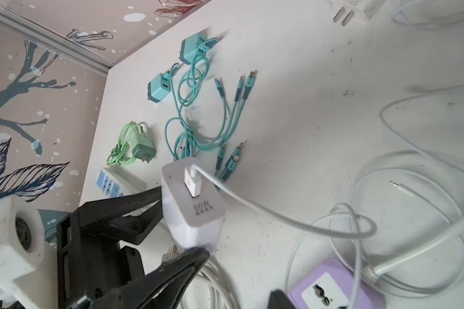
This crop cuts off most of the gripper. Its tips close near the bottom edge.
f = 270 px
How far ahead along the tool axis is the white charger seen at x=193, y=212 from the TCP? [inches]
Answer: Still 2.6 in.
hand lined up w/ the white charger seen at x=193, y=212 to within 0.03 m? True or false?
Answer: true
